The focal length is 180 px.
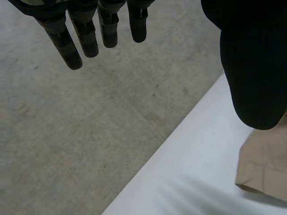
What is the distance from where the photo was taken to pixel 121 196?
22.63 inches

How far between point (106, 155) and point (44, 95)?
284 millimetres

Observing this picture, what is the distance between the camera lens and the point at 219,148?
1.255 ft

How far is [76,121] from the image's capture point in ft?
1.922

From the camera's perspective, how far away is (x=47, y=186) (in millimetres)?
542

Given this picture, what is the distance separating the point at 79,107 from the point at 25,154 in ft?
0.702

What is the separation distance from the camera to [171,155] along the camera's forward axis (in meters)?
0.533

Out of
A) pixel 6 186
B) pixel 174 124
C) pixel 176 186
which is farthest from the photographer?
pixel 174 124

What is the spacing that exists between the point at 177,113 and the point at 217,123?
0.234 meters

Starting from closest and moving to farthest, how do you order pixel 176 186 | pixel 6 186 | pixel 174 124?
pixel 176 186 → pixel 6 186 → pixel 174 124

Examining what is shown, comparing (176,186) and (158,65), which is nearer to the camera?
(176,186)

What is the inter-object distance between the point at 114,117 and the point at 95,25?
1.141ft

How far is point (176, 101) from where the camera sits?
2.302ft

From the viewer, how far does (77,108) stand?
592 mm

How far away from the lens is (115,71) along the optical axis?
643 mm

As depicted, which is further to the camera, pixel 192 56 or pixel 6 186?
pixel 192 56

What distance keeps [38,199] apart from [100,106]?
34.3 centimetres

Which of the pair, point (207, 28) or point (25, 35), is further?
point (207, 28)

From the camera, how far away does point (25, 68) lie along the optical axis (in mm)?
558

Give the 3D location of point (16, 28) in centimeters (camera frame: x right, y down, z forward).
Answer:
(-41.3, -25.9, 56.3)

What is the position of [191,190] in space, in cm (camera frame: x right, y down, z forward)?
(9.6, 16.6, 35.5)

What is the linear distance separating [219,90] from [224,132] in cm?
27.8

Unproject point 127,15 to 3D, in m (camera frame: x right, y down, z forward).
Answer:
(-0.064, -0.366, 0.680)
